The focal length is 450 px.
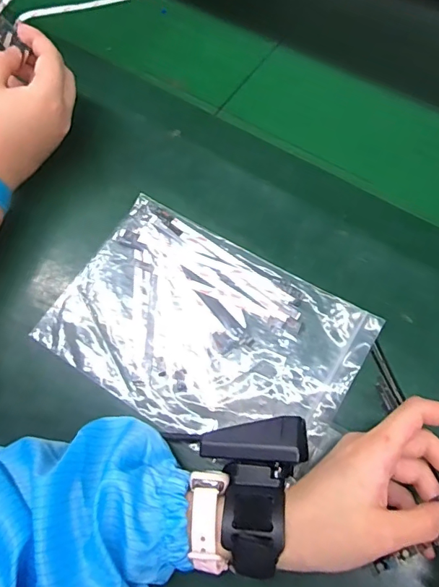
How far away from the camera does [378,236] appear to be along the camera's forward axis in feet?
1.276

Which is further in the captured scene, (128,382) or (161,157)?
(161,157)

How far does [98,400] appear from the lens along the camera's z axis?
0.365m

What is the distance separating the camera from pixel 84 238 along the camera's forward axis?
1.368ft

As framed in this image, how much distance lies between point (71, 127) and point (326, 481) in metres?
0.382

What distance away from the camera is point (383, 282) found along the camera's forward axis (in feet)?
1.246

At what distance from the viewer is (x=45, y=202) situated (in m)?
0.439

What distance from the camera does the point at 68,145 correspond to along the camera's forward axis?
0.444 metres

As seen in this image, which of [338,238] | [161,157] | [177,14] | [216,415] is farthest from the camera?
[177,14]

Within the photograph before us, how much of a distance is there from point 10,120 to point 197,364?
0.836ft

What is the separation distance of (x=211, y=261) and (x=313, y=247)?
0.090m

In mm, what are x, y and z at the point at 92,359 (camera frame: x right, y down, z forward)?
(-106, 54, 380)

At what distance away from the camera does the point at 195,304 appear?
38.3 centimetres

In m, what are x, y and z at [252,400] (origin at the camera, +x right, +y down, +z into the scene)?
(0.026, 0.082, 0.353)

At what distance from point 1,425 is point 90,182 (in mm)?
226

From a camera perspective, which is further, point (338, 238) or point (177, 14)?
point (177, 14)

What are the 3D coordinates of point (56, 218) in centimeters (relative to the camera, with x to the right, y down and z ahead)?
(-15.5, -7.2, 42.8)

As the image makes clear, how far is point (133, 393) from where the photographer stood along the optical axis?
365mm

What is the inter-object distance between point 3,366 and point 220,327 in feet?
0.606

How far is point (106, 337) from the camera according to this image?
0.384m

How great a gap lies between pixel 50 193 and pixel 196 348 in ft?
0.707

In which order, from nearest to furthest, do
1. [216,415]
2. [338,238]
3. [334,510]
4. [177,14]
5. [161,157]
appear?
[334,510]
[216,415]
[338,238]
[161,157]
[177,14]

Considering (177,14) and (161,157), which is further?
(177,14)
